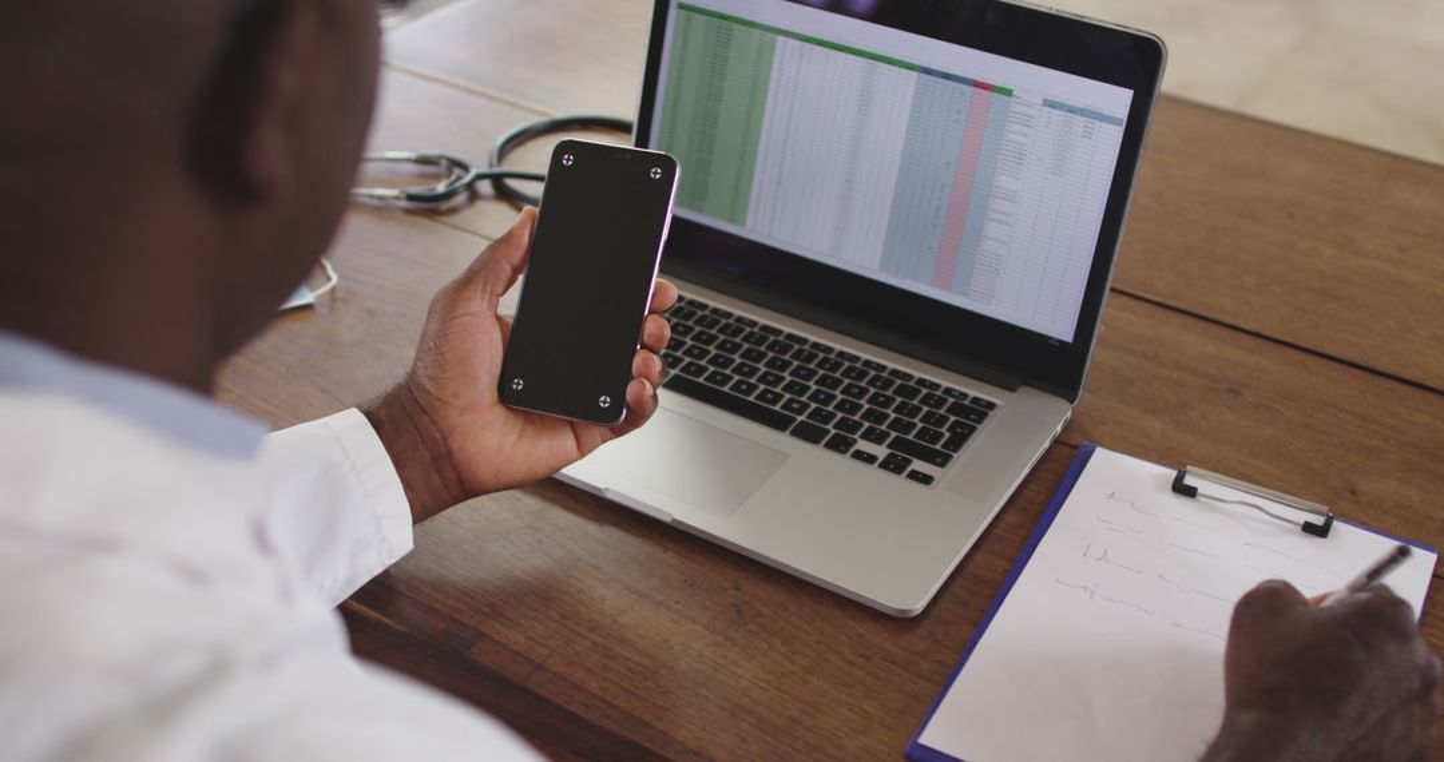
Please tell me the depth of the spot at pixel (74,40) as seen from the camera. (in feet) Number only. 2.7
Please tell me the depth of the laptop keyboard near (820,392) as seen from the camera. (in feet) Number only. 4.4
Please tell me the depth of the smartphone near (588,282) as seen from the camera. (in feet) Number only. 4.1
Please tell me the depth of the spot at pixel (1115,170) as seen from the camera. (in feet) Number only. 4.2
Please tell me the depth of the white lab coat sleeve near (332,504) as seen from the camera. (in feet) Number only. 3.9
